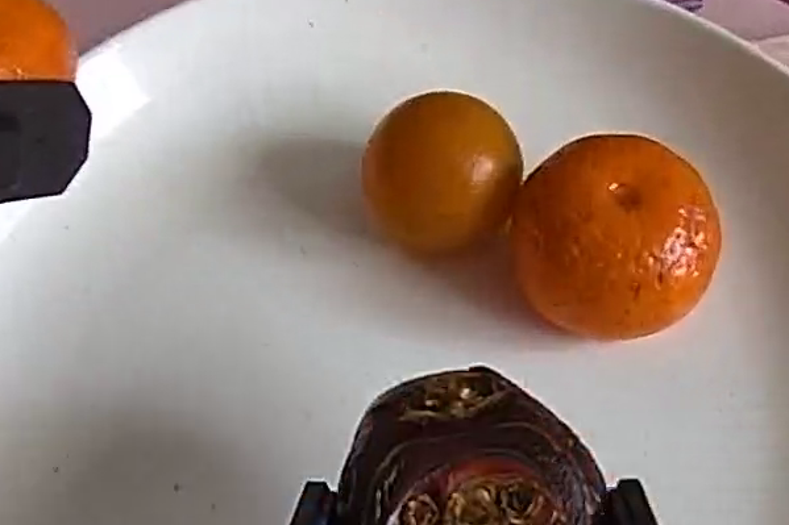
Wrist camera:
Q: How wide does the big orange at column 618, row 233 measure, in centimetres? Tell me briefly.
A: Maybe 4.4 cm.
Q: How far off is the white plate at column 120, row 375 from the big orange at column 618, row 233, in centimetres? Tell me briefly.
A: approx 11.6 cm
